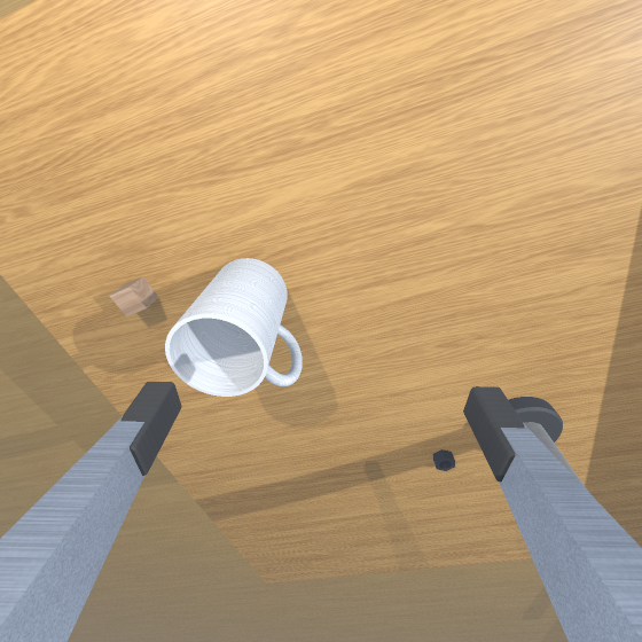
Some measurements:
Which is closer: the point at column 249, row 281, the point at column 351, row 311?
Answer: the point at column 249, row 281
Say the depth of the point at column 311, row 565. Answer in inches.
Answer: around 24.5 inches
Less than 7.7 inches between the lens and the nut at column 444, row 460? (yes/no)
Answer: no
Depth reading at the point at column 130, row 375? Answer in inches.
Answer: around 15.1 inches
